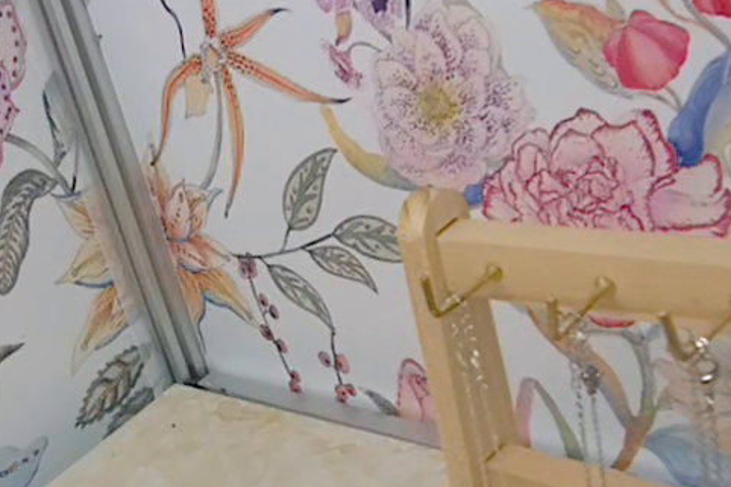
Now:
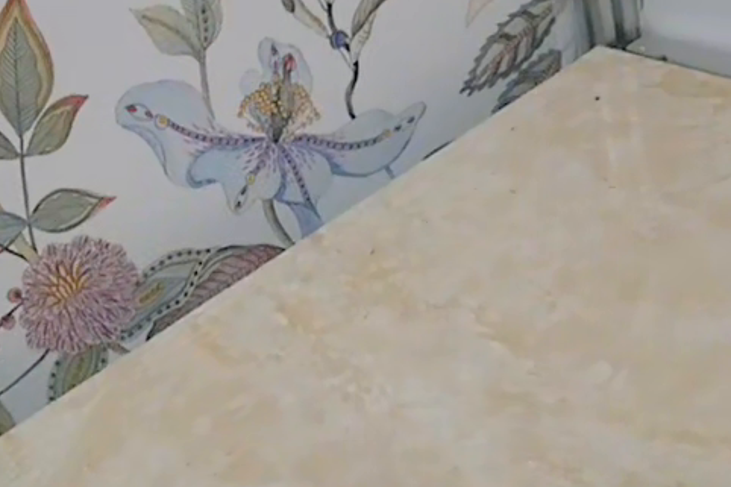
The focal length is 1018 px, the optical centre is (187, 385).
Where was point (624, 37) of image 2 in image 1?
[195, 375]
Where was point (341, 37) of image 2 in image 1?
out of view
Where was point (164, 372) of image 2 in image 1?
out of view
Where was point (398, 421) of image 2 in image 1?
out of view
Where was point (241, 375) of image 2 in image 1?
out of view
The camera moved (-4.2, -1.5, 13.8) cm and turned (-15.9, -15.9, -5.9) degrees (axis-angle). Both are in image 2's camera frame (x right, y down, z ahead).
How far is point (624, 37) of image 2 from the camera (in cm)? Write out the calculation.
Same point in image 1: (195, 375)
Lens distortion: small, but non-square pixels can throw off triangulation
Depth: about 78.2 cm
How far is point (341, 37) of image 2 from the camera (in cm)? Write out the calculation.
Same point in image 1: out of view, so can't triangulate
Depth: about 72.8 cm
